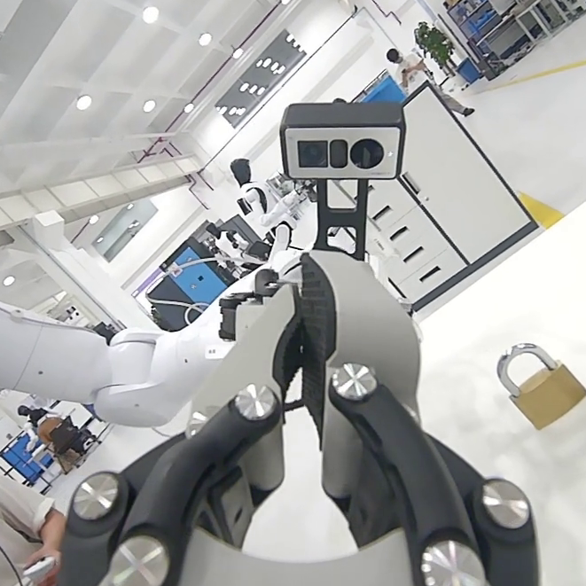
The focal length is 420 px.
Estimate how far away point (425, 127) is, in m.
2.053
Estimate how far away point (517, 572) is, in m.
0.061
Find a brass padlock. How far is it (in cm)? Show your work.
Location: (554, 389)
Edge pixels: (513, 403), (558, 363)
Span in pixels = √((558 − 513)² + (403 − 363)²) = 60 px
True span ≈ 4.2 cm
Distance = focal length × true span / span in pixels = 420 × 4.2 / 60 = 29.4 cm
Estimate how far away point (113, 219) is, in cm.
598.9
